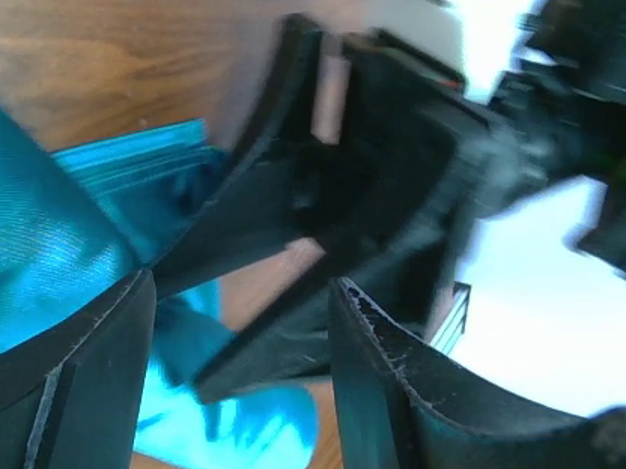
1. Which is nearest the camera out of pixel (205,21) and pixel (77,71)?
Pixel (77,71).
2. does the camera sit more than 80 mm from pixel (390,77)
Yes.
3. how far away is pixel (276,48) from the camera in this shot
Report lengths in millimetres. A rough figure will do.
219 mm.
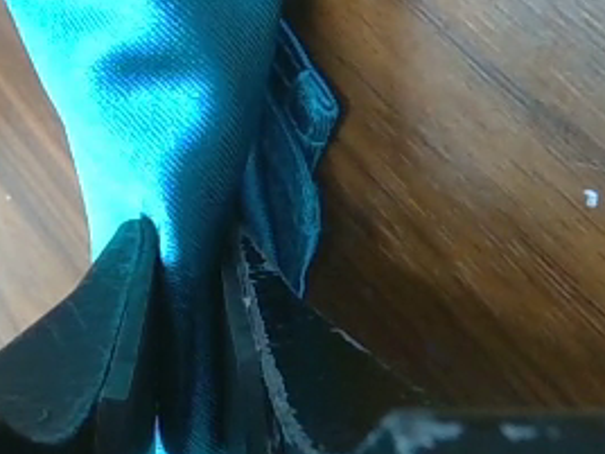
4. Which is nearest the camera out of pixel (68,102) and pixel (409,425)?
Pixel (409,425).
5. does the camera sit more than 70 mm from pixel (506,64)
Yes.
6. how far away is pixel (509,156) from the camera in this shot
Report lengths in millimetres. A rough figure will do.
111 mm.
